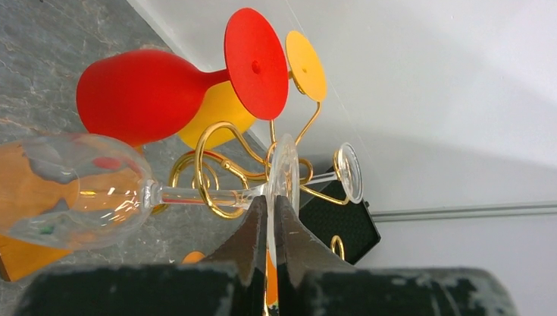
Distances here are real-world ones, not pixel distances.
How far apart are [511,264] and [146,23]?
3.367 feet

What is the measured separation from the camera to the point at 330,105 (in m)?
0.729

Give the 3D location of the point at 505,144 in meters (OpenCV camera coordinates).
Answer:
(0.508, -0.030, 0.728)

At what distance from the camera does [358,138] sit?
2.637 ft

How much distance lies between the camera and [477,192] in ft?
2.943

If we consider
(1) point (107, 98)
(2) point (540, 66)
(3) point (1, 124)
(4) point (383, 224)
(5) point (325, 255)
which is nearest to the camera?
(5) point (325, 255)

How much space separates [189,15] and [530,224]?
0.990 meters

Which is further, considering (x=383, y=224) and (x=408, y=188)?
(x=383, y=224)

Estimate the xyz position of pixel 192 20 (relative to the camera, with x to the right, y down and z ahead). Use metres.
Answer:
(-0.159, -0.254, 0.608)

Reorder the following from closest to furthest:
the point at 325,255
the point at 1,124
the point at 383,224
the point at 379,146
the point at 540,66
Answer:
the point at 325,255 < the point at 1,124 < the point at 540,66 < the point at 379,146 < the point at 383,224

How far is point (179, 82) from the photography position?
252 mm

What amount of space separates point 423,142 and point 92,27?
701mm

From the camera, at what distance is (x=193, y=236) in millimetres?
605

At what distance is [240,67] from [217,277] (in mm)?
189

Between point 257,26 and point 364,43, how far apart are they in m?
0.412

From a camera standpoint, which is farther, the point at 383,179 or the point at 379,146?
the point at 383,179

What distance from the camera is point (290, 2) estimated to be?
54.7 centimetres

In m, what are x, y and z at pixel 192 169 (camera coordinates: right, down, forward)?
(-0.165, 0.023, 0.625)

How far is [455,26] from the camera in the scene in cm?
53.2

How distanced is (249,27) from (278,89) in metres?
0.048

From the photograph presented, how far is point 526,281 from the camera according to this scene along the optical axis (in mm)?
813

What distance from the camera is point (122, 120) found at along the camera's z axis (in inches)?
10.28

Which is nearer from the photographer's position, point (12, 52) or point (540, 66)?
point (12, 52)
